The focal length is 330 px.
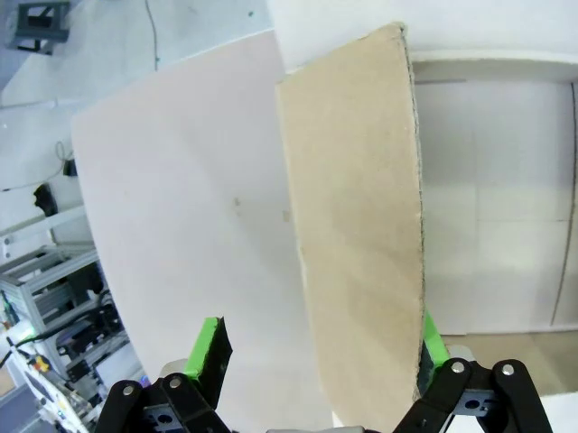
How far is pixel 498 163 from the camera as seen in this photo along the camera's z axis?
0.236 metres

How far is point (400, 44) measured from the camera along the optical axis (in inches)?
3.51

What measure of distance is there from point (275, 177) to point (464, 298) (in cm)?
22.3

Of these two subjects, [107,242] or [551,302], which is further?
[107,242]

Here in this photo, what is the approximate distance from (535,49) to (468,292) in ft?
0.742

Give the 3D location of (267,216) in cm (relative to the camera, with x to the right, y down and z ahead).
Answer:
(-2.2, -0.5, 34.3)

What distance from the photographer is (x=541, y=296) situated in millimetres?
248

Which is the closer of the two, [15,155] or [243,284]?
[243,284]

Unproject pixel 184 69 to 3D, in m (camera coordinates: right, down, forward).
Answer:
(-0.117, -0.170, 0.328)

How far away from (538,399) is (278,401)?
1.438 ft

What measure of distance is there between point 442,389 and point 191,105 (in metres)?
0.349

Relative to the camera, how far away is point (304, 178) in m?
0.189

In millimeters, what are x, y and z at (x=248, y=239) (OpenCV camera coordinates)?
(-45, 20, 362)

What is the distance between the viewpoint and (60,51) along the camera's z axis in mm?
1548

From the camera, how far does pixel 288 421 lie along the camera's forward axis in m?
0.447

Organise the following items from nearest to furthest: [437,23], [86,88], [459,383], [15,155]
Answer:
[459,383] → [437,23] → [86,88] → [15,155]

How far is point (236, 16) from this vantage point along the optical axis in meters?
1.099

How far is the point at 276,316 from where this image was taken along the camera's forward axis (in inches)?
15.01

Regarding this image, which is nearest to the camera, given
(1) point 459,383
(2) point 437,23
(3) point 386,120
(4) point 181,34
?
(1) point 459,383

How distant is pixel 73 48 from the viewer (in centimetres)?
148.7

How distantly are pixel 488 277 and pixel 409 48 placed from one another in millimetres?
220

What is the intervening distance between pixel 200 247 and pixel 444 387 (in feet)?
1.157

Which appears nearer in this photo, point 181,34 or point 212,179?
point 212,179
